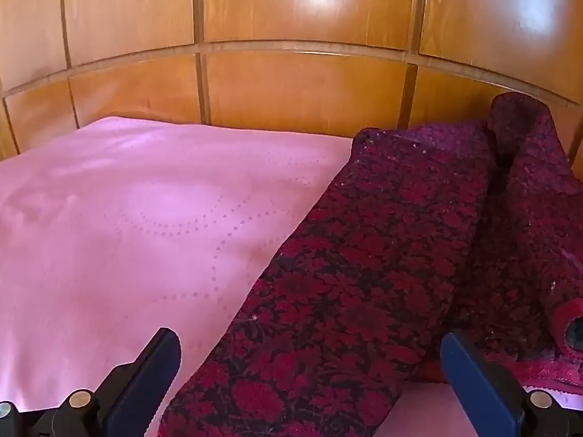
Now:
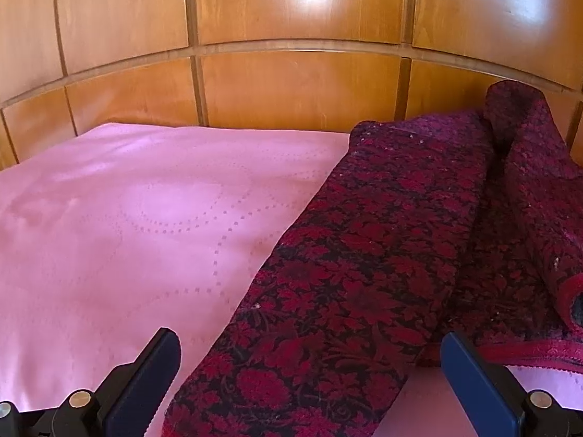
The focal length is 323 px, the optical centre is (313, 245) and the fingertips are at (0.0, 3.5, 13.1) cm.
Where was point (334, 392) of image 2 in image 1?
[328, 407]
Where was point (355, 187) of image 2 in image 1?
[357, 197]
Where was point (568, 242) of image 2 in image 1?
[566, 262]
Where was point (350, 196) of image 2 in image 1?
[351, 207]
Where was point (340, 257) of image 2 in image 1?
[339, 271]
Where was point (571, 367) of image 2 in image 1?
[562, 388]
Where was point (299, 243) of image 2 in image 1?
[298, 254]
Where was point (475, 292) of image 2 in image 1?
[471, 309]
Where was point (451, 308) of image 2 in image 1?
[447, 325]
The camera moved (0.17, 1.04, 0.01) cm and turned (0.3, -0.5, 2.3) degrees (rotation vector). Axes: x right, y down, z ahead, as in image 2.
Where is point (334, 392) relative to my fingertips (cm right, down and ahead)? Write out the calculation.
Match in image 1: (328, 407)
Lens distortion: too large to triangulate
Depth by eye ≈ 16.6 cm
Right of the camera ≈ 1.2 cm
Down from the camera ≈ 8.2 cm
From the fingertips = (right, down, depth) - fingertips = (1.2, 8.2, 16.6) - (0.0, 3.5, 13.1) = (1.2, 4.7, 3.5) cm
Between the fingers? no
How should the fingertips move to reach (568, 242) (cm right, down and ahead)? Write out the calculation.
Match in image 1: (566, 262)
Lens distortion: too large to triangulate
Depth by eye ≈ 22.0 cm
Right of the camera ≈ 22.7 cm
Down from the camera ≈ -0.2 cm
From the fingertips = (right, down, depth) - fingertips = (22.7, -0.2, 22.0) - (0.0, 3.5, 13.1) = (22.7, -3.7, 8.9) cm
Between the fingers? no
